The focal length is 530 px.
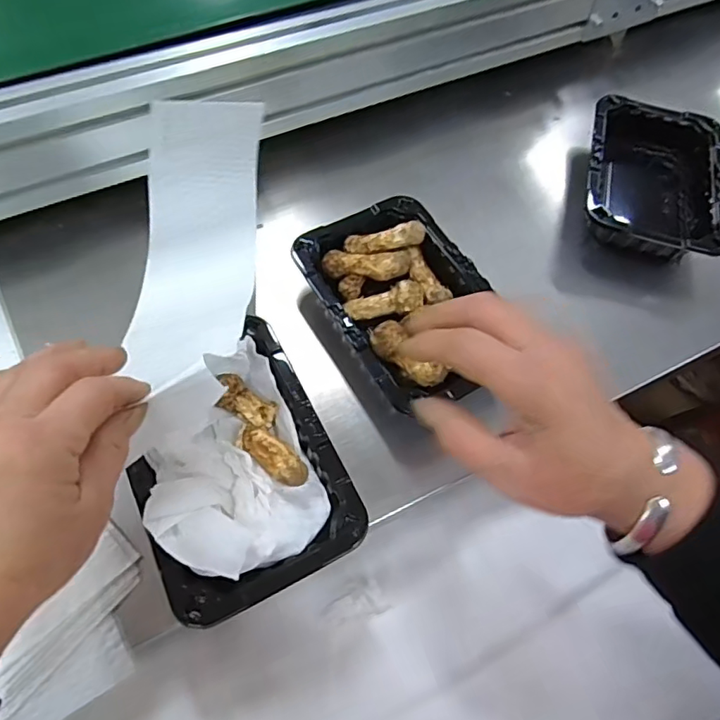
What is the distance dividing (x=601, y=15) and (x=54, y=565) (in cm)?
68.9

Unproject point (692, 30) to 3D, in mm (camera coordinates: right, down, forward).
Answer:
(415, -412, 663)

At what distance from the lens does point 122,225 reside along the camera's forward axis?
1.623ft

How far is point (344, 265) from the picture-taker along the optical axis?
44.5 centimetres

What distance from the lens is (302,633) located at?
387mm

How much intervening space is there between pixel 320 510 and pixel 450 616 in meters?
0.13

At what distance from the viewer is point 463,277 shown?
441 mm

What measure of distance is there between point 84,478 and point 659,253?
1.651 feet

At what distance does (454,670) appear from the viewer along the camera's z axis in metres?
0.36

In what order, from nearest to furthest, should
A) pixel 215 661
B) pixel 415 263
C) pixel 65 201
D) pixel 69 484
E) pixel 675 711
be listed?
pixel 69 484
pixel 675 711
pixel 215 661
pixel 415 263
pixel 65 201

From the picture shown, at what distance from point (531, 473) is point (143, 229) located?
0.41m

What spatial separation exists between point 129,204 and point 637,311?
48.6 cm

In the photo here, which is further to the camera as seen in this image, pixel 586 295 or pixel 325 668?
pixel 586 295

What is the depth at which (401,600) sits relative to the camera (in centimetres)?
39.7

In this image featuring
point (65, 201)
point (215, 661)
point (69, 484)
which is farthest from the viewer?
point (65, 201)

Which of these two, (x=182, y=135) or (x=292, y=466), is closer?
(x=292, y=466)

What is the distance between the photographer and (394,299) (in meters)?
0.44

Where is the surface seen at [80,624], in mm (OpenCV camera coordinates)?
(-176, 167, 335)

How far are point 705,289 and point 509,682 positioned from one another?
0.38 meters

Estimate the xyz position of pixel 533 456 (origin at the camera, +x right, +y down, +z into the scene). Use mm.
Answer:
(80, 45, 245)

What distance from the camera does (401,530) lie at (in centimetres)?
42.9

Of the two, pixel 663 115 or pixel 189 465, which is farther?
pixel 663 115

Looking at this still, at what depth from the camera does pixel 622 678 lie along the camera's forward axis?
34.4 cm
